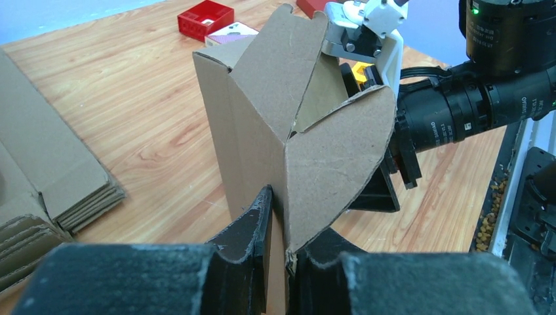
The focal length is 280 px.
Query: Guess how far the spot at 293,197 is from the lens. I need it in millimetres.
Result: I'd estimate 97 millimetres.
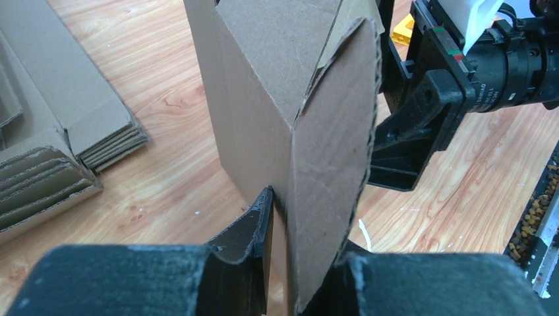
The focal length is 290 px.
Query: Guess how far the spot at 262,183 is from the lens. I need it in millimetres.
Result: I'd estimate 156 millimetres.
